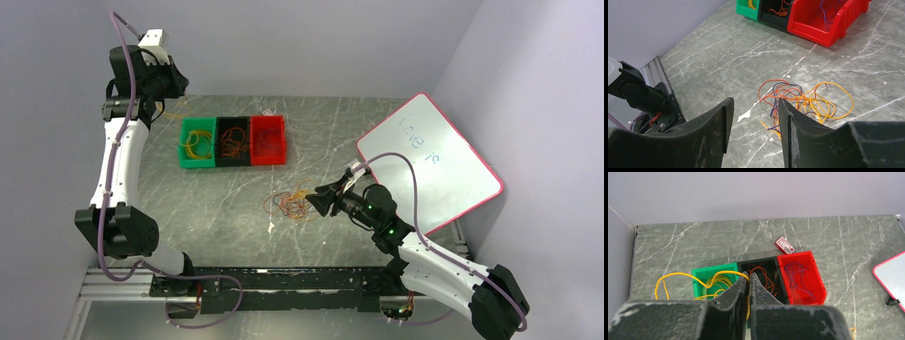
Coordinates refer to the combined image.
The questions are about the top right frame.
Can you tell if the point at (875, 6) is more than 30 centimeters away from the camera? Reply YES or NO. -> YES
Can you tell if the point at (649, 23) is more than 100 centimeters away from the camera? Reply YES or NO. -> NO
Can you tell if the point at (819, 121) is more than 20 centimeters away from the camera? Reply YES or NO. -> YES
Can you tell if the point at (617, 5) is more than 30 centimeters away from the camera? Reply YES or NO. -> YES
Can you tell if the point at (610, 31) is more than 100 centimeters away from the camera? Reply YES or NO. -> NO
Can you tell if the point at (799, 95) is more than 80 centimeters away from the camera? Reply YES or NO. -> NO
